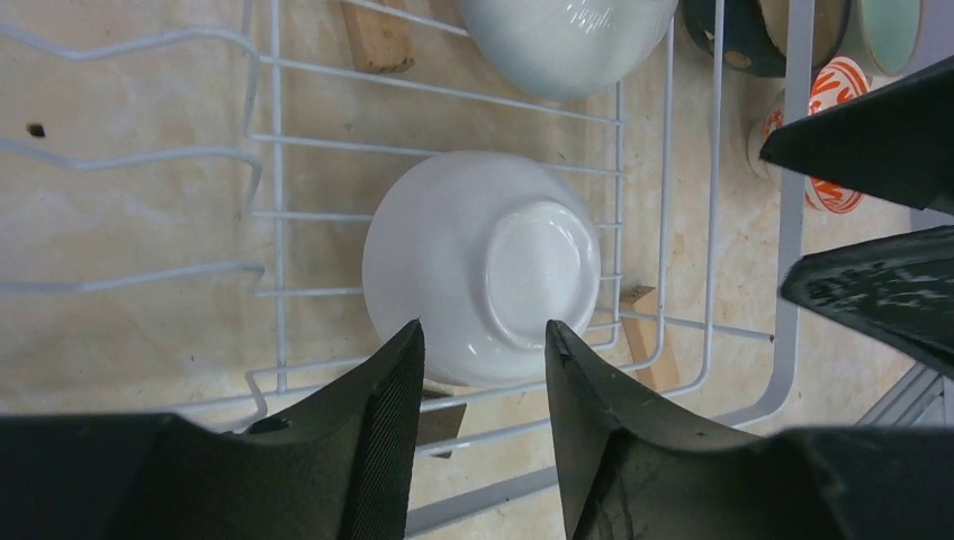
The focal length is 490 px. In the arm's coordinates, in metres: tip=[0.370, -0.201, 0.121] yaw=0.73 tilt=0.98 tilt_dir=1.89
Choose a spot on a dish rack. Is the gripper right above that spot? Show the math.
Dish rack: pixel (448, 511)
Where the gripper would land: (439, 322)
Offset right in the image ≈ -0.009 m
Offset up in the image ≈ -0.056 m
Image right, in the arm's axes = (cos(yaw), sin(yaw)) = (cos(0.73), sin(0.73)) = (0.745, 0.667)
Image up, in the arm's axes = (-sin(yaw), cos(yaw)) = (-0.667, 0.745)
Move = offset right · image right + offset up · image up = -0.009 · (0.745, 0.667) + (-0.056) · (-0.667, 0.745) = (0.031, -0.048) m
Goal = tip + move = (0.370, -0.201) + (0.031, -0.048) = (0.401, -0.249) m
Distance to move = √(0.031² + (-0.048)²) = 0.057 m
Lined up (within 0.02 m)? 0.057 ≥ 0.02, so no
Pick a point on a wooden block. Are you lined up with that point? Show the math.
Wooden block: pixel (379, 33)
Where the gripper would land: (439, 322)
Offset right in the image ≈ -0.006 m
Offset up in the image ≈ 0.126 m
Image right, in the arm's axes = (cos(yaw), sin(yaw)) = (cos(0.73), sin(0.73)) = (0.745, 0.667)
Image up, in the arm's axes = (-sin(yaw), cos(yaw)) = (-0.667, 0.745)
Move = offset right · image right + offset up · image up = -0.006 · (0.745, 0.667) + 0.126 · (-0.667, 0.745) = (-0.089, 0.090) m
Goal = tip + move = (0.370, -0.201) + (-0.089, 0.090) = (0.281, -0.111) m
Distance to move = √((-0.089)² + 0.090²) = 0.127 m
Lined up (within 0.02 m)? 0.127 ≥ 0.02, so no
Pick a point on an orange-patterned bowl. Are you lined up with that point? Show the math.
Orange-patterned bowl: pixel (839, 84)
Where the gripper would land: (439, 322)
Offset right in the image ≈ 0.354 m
Offset up in the image ≈ 0.165 m
Image right, in the arm's axes = (cos(yaw), sin(yaw)) = (cos(0.73), sin(0.73)) = (0.745, 0.667)
Image up, in the arm's axes = (-sin(yaw), cos(yaw)) = (-0.667, 0.745)
Move = offset right · image right + offset up · image up = 0.354 · (0.745, 0.667) + 0.165 · (-0.667, 0.745) = (0.154, 0.359) m
Goal = tip + move = (0.370, -0.201) + (0.154, 0.359) = (0.524, 0.158) m
Distance to move = √(0.154² + 0.359²) = 0.391 m
Lined up (within 0.02 m)? 0.391 ≥ 0.02, so no
